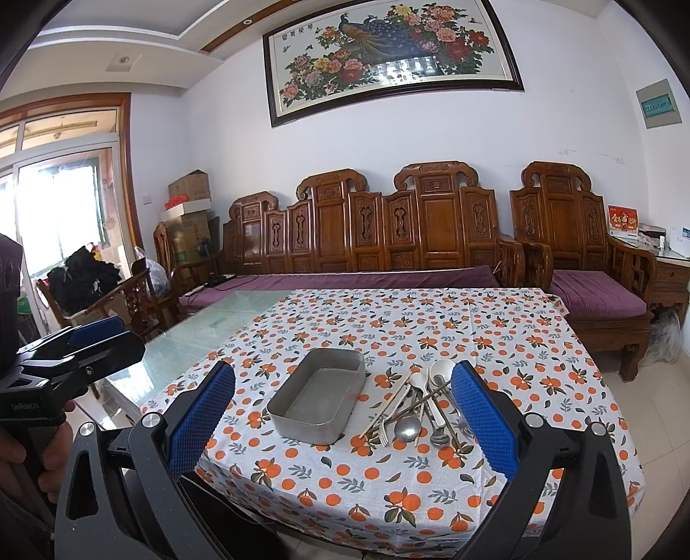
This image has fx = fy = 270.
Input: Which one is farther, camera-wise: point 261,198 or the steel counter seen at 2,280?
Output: not in frame
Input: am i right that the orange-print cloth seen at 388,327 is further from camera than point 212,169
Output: no
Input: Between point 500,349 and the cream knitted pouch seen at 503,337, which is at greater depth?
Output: not in the image
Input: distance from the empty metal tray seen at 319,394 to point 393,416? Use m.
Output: 0.16 metres
